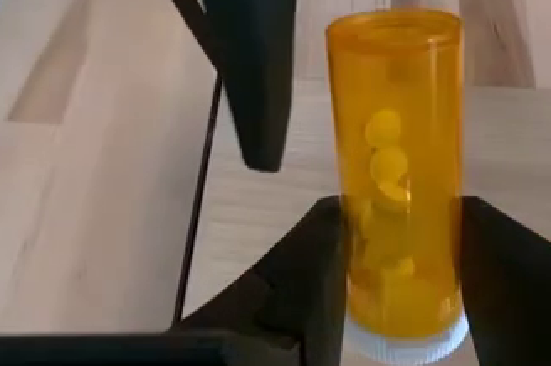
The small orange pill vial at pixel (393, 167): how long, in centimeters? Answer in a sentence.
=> Measured end to end, the small orange pill vial at pixel (393, 167) is approximately 6.7 centimeters.
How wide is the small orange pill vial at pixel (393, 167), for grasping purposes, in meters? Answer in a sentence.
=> The width of the small orange pill vial at pixel (393, 167) is 0.022 meters.
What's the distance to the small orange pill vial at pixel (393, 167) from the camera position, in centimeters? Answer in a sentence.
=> The z-distance from the camera to the small orange pill vial at pixel (393, 167) is 9.2 centimeters.
